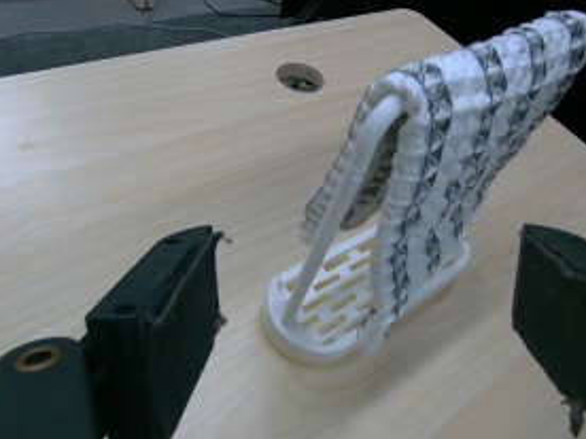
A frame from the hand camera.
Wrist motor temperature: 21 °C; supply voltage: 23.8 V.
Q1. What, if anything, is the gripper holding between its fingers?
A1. The gripper is not holding anything.

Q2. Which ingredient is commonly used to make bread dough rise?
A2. Yeast

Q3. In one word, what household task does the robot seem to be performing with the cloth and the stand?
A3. Tidying

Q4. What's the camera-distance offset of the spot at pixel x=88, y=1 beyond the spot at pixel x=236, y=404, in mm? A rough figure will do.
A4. 1299 millimeters.

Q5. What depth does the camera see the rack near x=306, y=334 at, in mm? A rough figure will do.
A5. 270 millimeters.

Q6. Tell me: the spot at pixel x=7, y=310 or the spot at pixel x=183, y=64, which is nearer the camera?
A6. The spot at pixel x=7, y=310.

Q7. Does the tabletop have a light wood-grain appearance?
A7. Yes, the tabletop has a light wood-grain appearance.

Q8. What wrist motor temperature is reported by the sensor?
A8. 21 °C

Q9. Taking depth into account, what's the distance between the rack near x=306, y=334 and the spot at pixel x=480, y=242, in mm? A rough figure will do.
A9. 185 millimeters.

